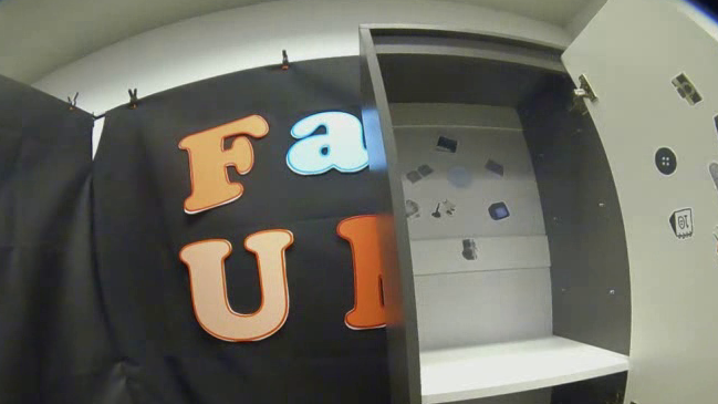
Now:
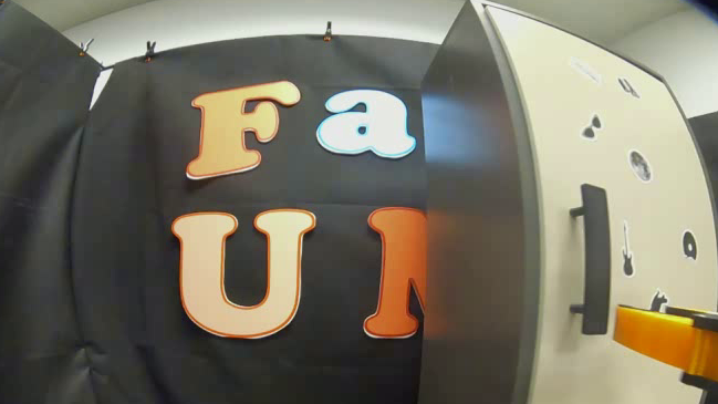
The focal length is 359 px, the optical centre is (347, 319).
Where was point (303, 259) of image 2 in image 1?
[288, 270]
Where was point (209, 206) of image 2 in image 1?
[207, 234]
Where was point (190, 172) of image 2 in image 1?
[187, 207]
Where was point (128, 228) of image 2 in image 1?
[144, 260]
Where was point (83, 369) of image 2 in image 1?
[121, 379]
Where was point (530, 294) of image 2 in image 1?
[405, 283]
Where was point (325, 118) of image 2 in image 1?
[292, 145]
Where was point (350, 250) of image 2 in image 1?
[326, 258]
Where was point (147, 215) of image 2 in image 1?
[158, 247]
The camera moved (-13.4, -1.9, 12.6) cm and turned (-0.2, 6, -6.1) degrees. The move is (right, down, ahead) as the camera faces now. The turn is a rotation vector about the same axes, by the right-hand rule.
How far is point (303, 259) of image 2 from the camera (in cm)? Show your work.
Same point in image 1: (288, 270)
Lens distortion: too large to triangulate
Depth by eye ≈ 76.1 cm
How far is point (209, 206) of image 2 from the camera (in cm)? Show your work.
Same point in image 1: (207, 234)
Lens distortion: too large to triangulate
Depth by eye ≈ 74.6 cm
